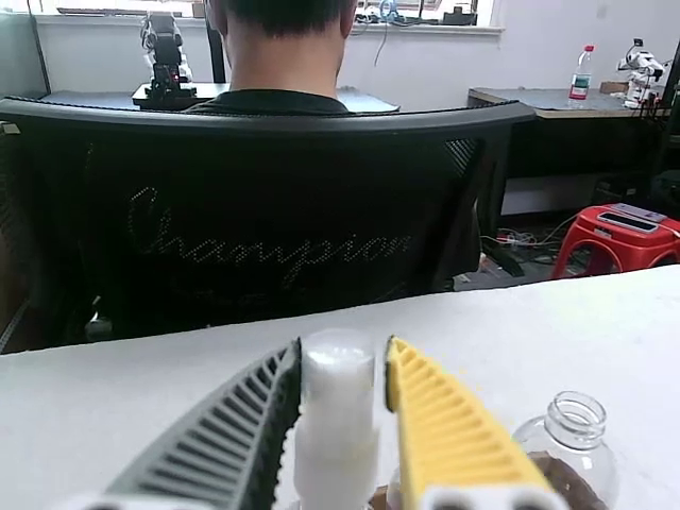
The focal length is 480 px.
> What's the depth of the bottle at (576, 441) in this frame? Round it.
7 inches
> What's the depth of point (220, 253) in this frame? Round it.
19 inches
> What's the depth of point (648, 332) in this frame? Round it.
16 inches
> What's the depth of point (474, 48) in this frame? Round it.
77 inches
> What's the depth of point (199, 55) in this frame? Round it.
65 inches
